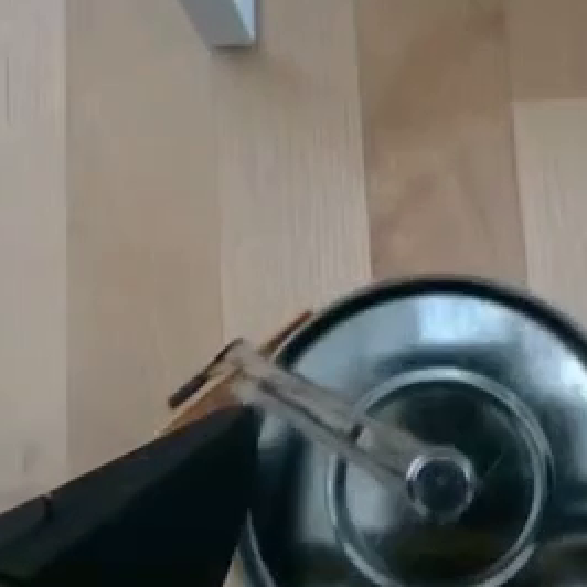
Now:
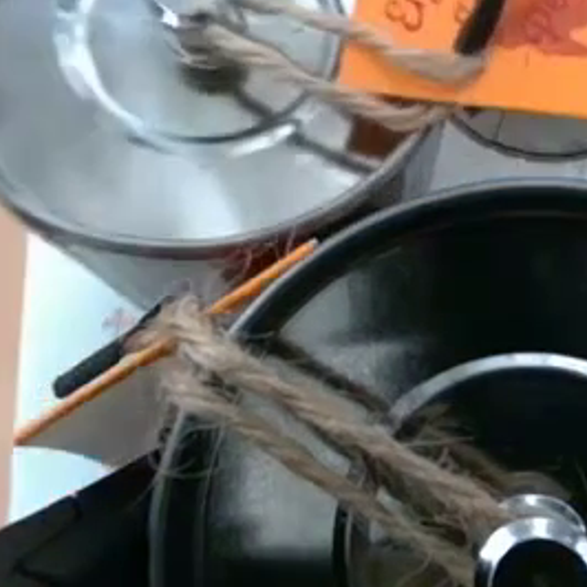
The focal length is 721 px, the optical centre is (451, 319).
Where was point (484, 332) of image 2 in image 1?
moved
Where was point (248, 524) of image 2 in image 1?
moved
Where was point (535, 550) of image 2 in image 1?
moved
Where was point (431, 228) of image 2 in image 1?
moved
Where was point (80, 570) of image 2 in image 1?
on the gripper
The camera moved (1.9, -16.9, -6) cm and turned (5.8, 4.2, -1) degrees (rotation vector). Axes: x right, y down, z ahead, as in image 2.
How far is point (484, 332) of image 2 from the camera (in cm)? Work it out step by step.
In image 1: it moved, so can't triangulate
Estimated depth ≈ 8.3 cm
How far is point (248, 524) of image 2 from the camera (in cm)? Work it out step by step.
In image 1: it moved, so can't triangulate
Estimated depth ≈ 8.0 cm
